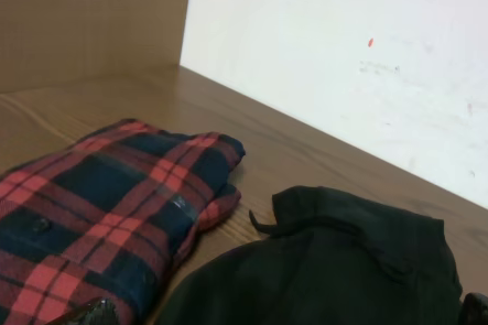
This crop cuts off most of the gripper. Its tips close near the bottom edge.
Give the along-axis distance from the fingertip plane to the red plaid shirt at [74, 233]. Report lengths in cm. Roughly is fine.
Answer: It's 13 centimeters.
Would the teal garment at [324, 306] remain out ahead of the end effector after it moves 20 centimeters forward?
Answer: No
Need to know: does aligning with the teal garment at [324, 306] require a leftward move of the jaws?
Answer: No
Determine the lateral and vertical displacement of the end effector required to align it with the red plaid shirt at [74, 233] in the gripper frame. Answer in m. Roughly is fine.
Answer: Go 0.14 meters left and 0.06 meters down.
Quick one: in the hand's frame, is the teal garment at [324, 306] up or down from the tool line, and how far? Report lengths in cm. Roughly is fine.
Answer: The gripper should go 11 centimeters down.
